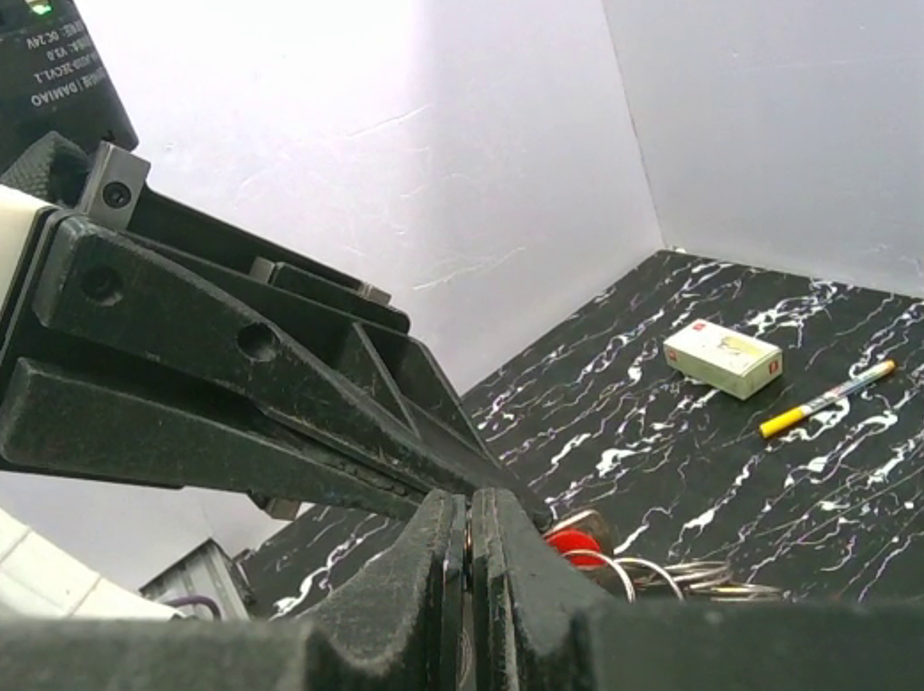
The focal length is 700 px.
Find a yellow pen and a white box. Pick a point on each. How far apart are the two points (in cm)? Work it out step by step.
Yellow pen: pixel (791, 417), depth ≈ 63.6 cm
White box: pixel (731, 362), depth ≈ 68.6 cm
Difference in the image plane ≈ 6.6 cm
Depth difference = 68.6 - 63.6 = 5.0 cm
Distance = sqrt(difference in the image plane^2 + depth difference^2) = sqrt(6.6^2 + 5.0^2) = 8.3 cm
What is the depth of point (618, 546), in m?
0.604
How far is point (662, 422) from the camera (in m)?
0.705
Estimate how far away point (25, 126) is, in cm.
18.8
